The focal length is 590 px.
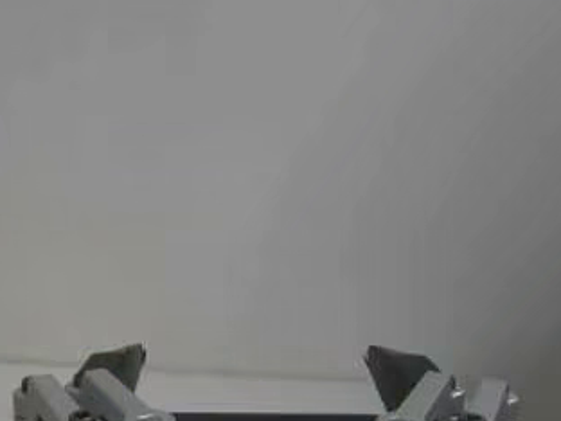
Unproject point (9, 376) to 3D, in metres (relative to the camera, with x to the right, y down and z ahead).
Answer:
(-0.293, 0.180, 0.609)

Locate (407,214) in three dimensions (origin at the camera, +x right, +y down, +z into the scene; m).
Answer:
(0.129, 0.005, 0.623)

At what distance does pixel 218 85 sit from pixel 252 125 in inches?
2.07

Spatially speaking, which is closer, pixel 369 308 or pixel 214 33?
pixel 214 33

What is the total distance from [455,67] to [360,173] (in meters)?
0.138

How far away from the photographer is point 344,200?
2.029 feet

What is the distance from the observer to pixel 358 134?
606 mm

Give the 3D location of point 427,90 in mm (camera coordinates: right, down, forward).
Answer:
(144, -118, 600)

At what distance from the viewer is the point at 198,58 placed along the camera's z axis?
23.20 inches

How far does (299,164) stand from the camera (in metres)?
0.610

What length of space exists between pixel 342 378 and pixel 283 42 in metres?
0.365

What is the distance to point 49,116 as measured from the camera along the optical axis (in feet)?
1.972

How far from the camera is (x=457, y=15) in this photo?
1.930 feet

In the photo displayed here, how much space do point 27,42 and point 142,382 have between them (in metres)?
0.377

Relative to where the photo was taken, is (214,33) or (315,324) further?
(315,324)

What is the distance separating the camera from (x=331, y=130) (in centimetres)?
60.4

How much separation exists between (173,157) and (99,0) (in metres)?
0.174

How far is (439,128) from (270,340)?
284mm

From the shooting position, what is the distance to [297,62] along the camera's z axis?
592mm

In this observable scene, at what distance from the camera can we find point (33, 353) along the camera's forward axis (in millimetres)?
639
